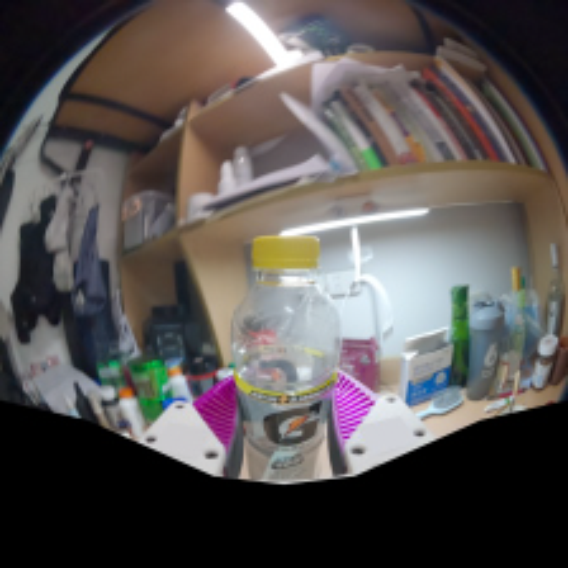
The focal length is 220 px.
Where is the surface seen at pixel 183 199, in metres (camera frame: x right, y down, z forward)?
(-0.256, -0.211, 0.489)

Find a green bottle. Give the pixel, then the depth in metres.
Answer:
(462, 325), 0.383 metres

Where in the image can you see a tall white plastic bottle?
(485, 356)

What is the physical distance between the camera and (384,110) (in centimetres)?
29.6

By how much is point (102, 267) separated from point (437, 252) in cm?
107.7

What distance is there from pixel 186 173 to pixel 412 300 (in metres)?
0.764

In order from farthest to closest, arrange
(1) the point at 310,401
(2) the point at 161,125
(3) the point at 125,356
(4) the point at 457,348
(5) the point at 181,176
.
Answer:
1. (2) the point at 161,125
2. (3) the point at 125,356
3. (5) the point at 181,176
4. (4) the point at 457,348
5. (1) the point at 310,401

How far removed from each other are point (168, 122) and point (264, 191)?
738 mm

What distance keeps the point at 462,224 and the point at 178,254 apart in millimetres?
1002

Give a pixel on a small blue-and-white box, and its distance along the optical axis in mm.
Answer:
(432, 374), 381 mm

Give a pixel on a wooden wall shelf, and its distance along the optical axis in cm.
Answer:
(305,191), 33.2 cm

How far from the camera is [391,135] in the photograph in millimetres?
301

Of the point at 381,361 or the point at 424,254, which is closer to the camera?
the point at 381,361

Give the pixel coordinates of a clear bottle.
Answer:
(285,356)

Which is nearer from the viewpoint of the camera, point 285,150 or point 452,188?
point 452,188

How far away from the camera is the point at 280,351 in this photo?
0.279 feet

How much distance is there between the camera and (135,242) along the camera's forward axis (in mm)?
561

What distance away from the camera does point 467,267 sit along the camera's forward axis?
1.759 feet

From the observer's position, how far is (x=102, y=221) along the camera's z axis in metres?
0.609

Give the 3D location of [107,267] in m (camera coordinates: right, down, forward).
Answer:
(-0.595, -0.051, 0.559)

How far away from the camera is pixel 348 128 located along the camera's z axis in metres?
0.357

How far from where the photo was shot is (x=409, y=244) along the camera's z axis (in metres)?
0.621
